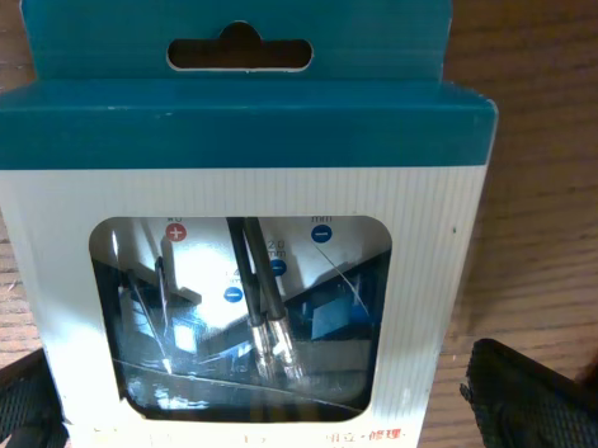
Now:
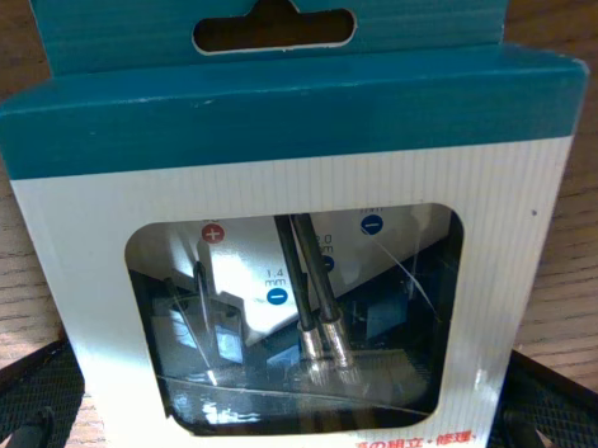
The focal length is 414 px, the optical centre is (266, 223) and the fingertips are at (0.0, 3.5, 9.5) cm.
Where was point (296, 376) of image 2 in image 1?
[242, 368]
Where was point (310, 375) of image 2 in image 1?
[257, 368]
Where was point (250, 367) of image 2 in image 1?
[201, 357]
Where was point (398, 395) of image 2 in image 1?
[336, 392]
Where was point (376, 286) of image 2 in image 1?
[322, 290]
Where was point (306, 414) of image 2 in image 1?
[255, 404]
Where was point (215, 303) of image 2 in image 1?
[174, 297]
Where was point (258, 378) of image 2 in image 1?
[207, 368]
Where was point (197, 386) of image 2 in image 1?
[150, 371]
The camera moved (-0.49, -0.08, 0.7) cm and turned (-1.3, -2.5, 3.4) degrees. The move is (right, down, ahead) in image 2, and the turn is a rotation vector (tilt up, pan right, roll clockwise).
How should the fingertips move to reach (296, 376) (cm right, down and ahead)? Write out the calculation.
Same point in image 1: (242, 368)
Lens distortion: small
With the camera's turn undone = (242, 368) rotated by (1.3, 2.5, -3.4) degrees = (268, 358)
Shift in x = 268 - 296 = -28 px
Pixels from centre = 268 - 266 = 2 px
Depth = (focal length * move right - pixels from centre * move ahead) / shift = (414 * (-0.49) - 2 * 0.7) / (-28) = (-202.86 - 1.4) / (-28) = -204.26 / (-28) = 7.3 cm
Right of the camera = (x - centre x) * depth / focal length = (296 - 266) * 7.3 / 414 = 0.5 cm
Down from the camera = (y - centre y) * depth / focal length = (376 - 223) * 7.3 / 414 = 2.7 cm
Offset = (right, down, depth) - fingertips = (0.5, 2.7, 7.3) - (0.0, 3.5, 9.5) = (0.5, -0.8, -2.2) cm
Between the fingers? maybe
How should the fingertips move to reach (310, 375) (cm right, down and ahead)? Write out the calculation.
Same point in image 1: (257, 368)
Lens distortion: small
With the camera's turn undone = (257, 368) rotated by (1.3, 2.5, -3.4) degrees = (283, 357)
Shift in x = 283 - 310 = -27 px
Pixels from centre = 283 - 266 = 17 px
Depth = (focal length * move right - pixels from centre * move ahead) / shift = (414 * (-0.49) - 17 * 0.7) / (-27) = (-202.86 - 11.9) / (-27) = -214.76 / (-27) = 8.0 cm
Right of the camera = (x - centre x) * depth / focal length = (310 - 266) * 8.0 / 414 = 0.9 cm
Down from the camera = (y - centre y) * depth / focal length = (375 - 223) * 8.0 / 414 = 2.9 cm
Offset = (right, down, depth) - fingertips = (0.9, 2.9, 8.0) - (0.0, 3.5, 9.5) = (0.9, -0.6, -1.5) cm
Between the fingers? maybe
